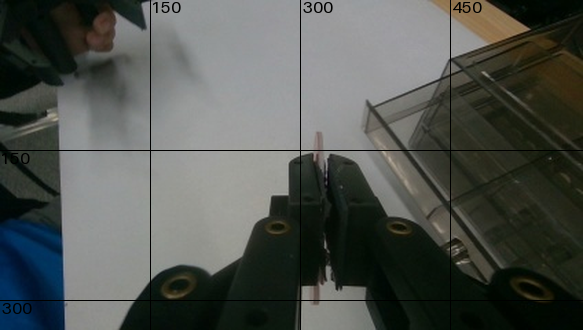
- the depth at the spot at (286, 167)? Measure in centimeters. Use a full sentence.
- The range from the camera to the spot at (286, 167) is 28.5 cm.
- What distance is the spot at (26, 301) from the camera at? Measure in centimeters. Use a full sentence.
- The distance from the camera to the spot at (26, 301) comes out to 25.7 cm.
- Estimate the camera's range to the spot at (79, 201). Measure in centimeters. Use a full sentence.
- Looking through the camera, the spot at (79, 201) is about 27.8 cm away.
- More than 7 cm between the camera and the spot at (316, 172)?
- Yes.
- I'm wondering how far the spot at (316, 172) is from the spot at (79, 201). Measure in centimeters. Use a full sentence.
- The spot at (79, 201) and the spot at (316, 172) sit about 27.4 cm from each other.
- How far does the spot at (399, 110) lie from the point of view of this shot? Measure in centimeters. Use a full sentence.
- The spot at (399, 110) sits 20.5 cm from the camera.
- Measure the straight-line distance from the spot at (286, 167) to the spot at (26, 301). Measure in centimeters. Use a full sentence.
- The spot at (286, 167) and the spot at (26, 301) sit about 25.4 cm from each other.
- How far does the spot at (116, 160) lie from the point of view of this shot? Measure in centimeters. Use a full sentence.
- The spot at (116, 160) lies at roughly 30.0 cm from the camera.
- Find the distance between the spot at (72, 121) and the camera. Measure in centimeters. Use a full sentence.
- From where the picture was taken, the spot at (72, 121) is about 33.1 cm away.
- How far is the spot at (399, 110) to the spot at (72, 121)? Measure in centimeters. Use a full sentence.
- In the real scene, the spot at (399, 110) and the spot at (72, 121) are separated by 34.3 cm, point to point.
